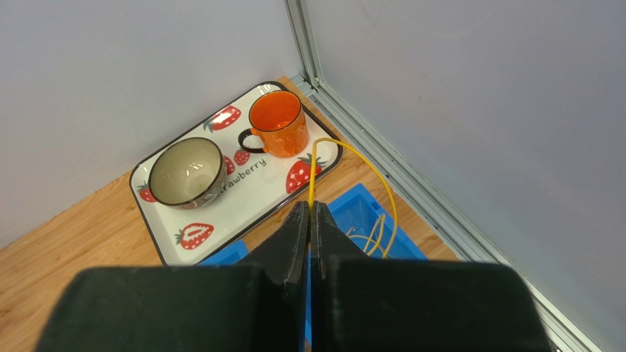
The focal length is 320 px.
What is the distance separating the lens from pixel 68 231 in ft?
1.928

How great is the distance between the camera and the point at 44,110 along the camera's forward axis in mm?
476

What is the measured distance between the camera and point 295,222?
0.117 metres

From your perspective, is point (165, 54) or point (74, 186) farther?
point (74, 186)

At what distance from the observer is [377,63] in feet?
1.524

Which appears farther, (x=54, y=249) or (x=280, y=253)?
(x=54, y=249)

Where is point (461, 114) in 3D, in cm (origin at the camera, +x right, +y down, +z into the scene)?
(18.0, -7.1, 36.8)

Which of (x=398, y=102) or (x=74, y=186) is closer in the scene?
(x=398, y=102)

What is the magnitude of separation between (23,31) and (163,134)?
0.842 ft

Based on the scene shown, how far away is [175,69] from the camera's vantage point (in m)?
0.544

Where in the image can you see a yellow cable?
(313, 169)

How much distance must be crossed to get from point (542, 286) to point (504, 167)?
0.197 metres

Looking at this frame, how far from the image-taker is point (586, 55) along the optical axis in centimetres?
22.1

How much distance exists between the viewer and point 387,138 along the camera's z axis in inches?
22.90

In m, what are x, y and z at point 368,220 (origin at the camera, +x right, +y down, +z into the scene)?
(0.079, 0.060, 0.417)

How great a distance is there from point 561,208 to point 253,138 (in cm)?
43.8

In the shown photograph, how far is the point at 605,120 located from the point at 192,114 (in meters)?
0.605

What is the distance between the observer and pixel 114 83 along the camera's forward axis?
0.504 meters
